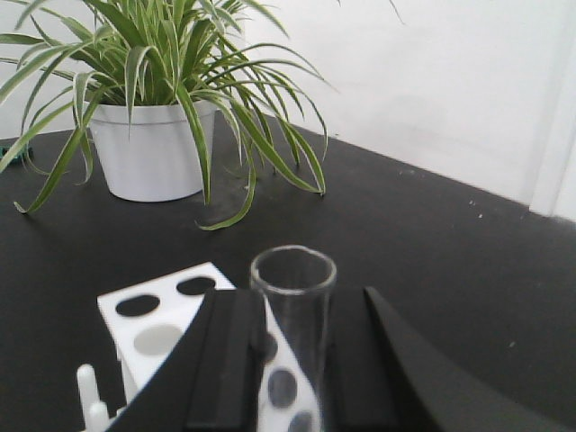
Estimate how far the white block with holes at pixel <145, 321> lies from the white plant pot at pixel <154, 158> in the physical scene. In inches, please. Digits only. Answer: 14.0
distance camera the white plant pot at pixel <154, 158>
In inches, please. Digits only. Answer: 22.0
